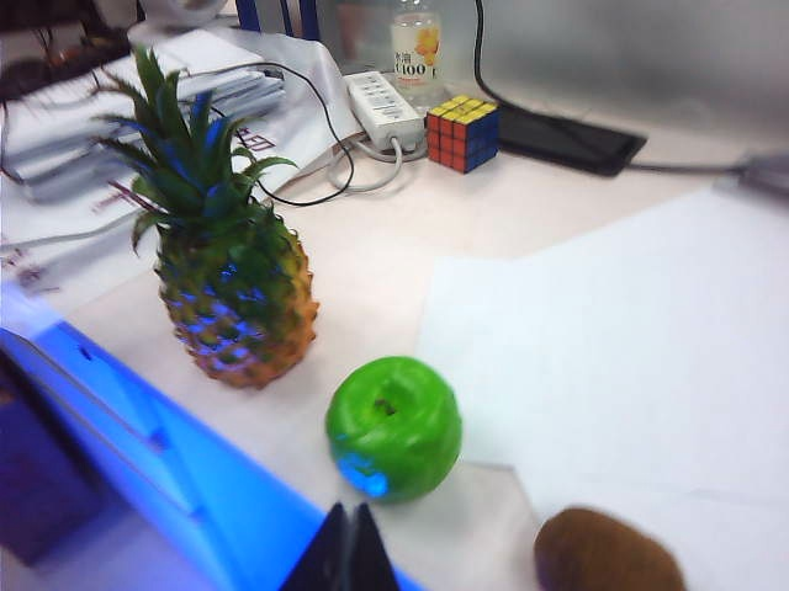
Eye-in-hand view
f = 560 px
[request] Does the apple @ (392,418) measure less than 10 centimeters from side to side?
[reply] Yep
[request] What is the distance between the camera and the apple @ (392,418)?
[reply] From the lens, the apple @ (392,418) is about 30.1 centimeters away.
